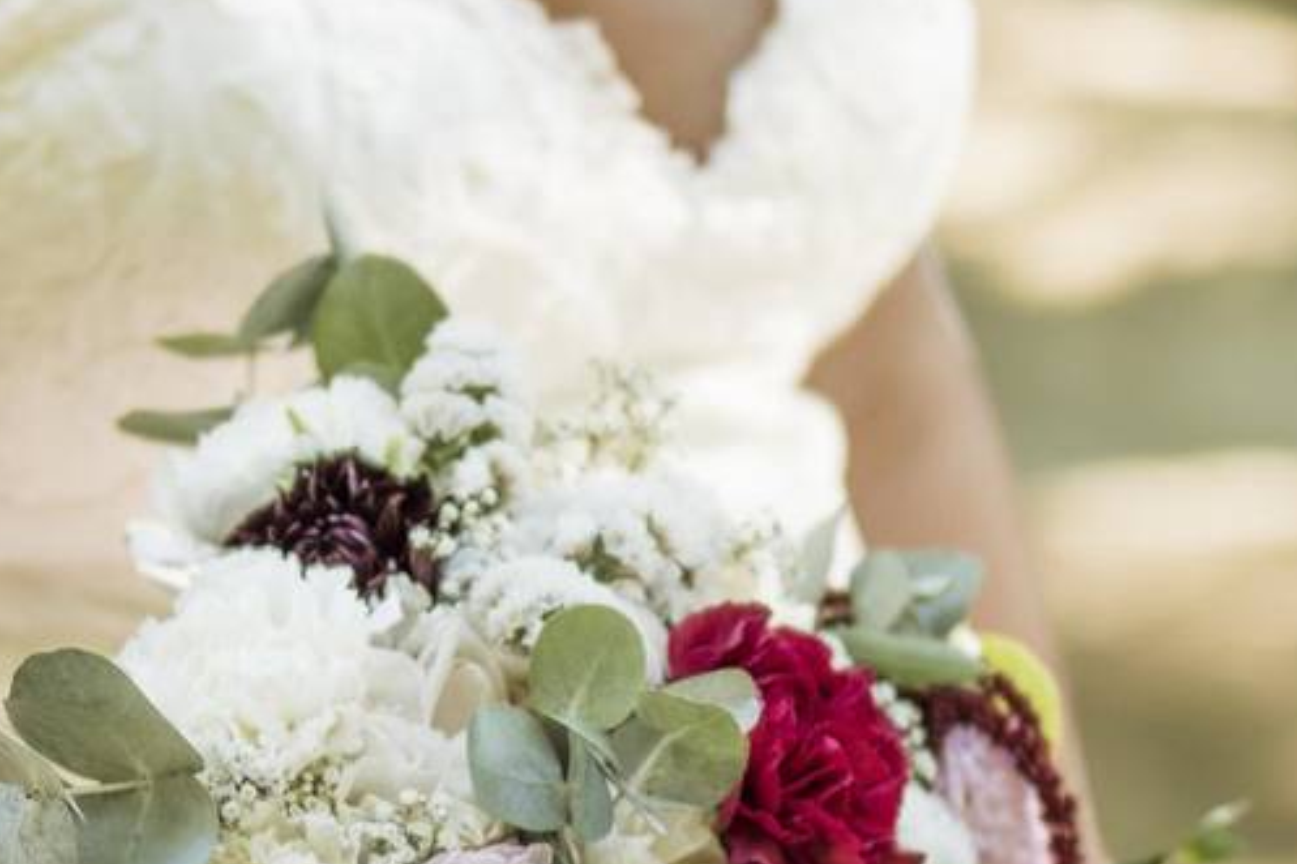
Is the surface at (841, 807) nearer the camera than the surface at (24, 11), or is it the reverse? surface at (841, 807)
camera to the white carnation near (283, 672) distance pls
Measure in cm. Digits only. 94.6
Check if the surface at (648, 298) is closer to camera than the red flower near (807, 776). no
Distance of the surface at (648, 298) relative to the white carnation near (283, 672)? Measure in cm. Digits only. 49.5
How far away from the viewer does the surface at (452, 771) sit? Measure in cm. Digits only. 95.2
What is the Euclidean distance between the red flower near (807, 776) and the surface at (452, 771)? Measure in cm. Digits only. 7.8
